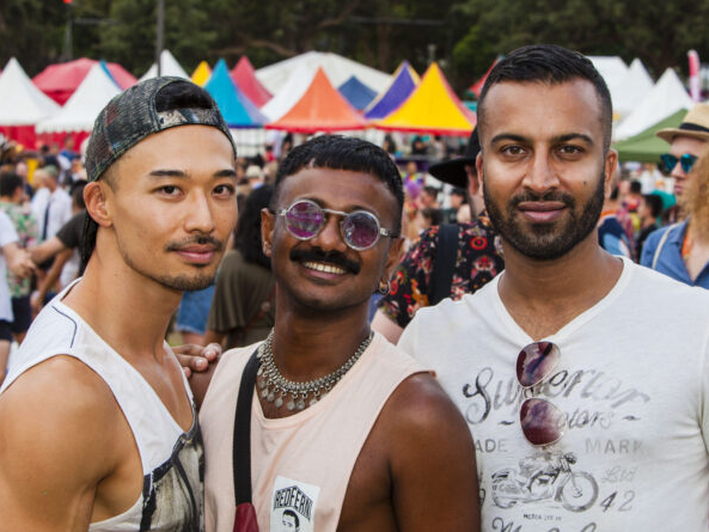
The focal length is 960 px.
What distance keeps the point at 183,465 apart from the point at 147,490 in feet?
0.48

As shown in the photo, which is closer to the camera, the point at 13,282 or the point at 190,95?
the point at 190,95

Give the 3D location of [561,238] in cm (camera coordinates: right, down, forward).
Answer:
(47, -6, 220)

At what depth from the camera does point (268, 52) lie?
50.5 m

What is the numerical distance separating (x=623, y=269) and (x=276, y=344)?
2.87 ft

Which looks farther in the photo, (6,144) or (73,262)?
(6,144)

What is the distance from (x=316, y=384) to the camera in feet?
7.63

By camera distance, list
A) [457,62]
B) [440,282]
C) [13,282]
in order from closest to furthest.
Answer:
[440,282] < [13,282] < [457,62]

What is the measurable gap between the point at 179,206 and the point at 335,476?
27.7 inches

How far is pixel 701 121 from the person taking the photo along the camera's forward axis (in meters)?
5.10

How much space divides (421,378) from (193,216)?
2.11 feet

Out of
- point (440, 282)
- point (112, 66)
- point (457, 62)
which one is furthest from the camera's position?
point (457, 62)

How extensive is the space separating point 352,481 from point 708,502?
0.79m

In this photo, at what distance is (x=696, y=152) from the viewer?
512cm

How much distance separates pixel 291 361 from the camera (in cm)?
239

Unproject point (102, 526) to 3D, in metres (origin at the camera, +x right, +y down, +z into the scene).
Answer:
(-0.53, 0.55, 2.04)

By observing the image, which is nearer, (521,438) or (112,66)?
(521,438)

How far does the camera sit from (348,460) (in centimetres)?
214

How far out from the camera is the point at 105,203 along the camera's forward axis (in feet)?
7.44

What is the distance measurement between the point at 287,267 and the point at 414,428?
53cm

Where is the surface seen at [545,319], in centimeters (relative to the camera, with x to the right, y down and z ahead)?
(45, 13, 225)

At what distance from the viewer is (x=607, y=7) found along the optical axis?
42.3 m

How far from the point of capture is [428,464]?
211 centimetres
